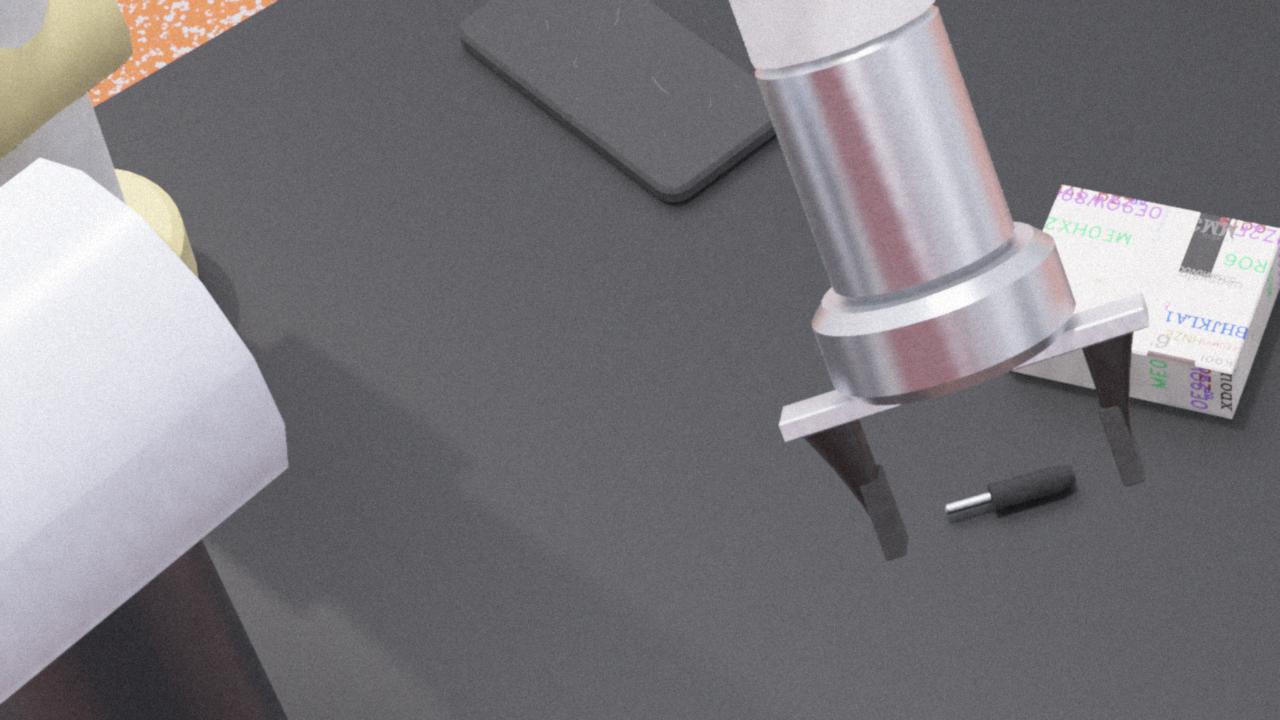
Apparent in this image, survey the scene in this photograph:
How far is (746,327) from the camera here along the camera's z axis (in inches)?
59.70

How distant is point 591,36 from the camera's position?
1617mm

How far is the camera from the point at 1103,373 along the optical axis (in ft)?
3.45

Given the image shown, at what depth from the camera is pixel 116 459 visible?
3.028ft

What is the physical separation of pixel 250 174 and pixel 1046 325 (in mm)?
635

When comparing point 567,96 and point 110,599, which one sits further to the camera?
point 567,96

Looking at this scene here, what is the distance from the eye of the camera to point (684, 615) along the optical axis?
143.2 cm

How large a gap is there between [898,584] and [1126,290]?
0.15m

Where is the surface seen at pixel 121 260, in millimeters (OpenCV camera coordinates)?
(-126, -24, 931)

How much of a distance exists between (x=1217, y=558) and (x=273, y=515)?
36.3 centimetres

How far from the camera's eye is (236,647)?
1.01m

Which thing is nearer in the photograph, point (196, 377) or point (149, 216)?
point (196, 377)

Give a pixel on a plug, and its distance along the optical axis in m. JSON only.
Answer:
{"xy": [1019, 488], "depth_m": 1.438}

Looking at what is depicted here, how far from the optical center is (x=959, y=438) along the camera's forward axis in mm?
1468

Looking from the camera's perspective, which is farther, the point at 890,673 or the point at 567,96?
the point at 567,96

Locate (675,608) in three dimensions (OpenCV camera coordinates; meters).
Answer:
(0.013, 0.093, 1.434)

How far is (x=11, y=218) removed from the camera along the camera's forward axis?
0.94 metres

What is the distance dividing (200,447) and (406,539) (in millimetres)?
535
